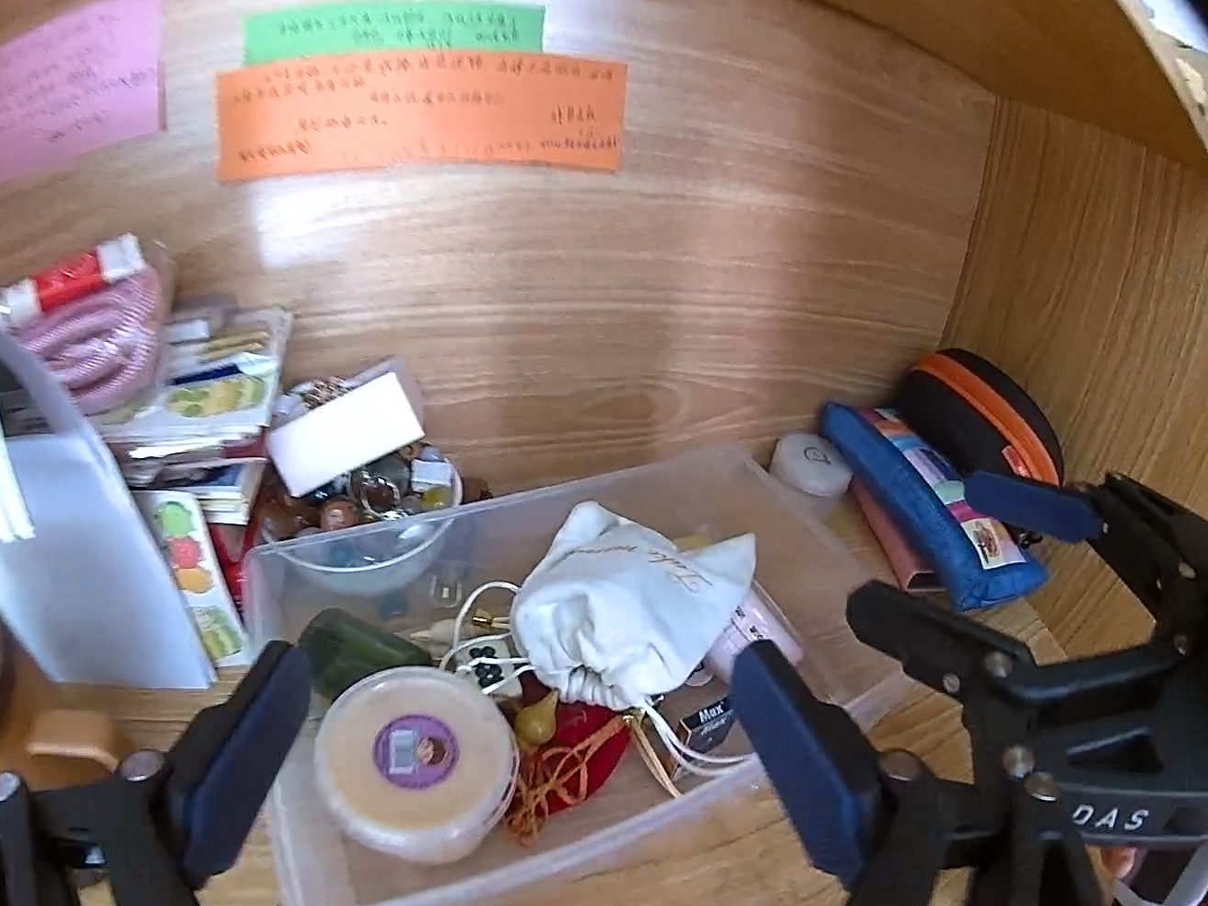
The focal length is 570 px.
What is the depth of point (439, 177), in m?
0.25
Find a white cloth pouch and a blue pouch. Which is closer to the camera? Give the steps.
White cloth pouch: pixel (616, 614), depth ≈ 20.4 cm
Blue pouch: pixel (970, 551), depth ≈ 26.2 cm
Compare the depths: 20.4 < 26.2
Answer: white cloth pouch
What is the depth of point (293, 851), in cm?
13.1
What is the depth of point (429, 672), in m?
0.19
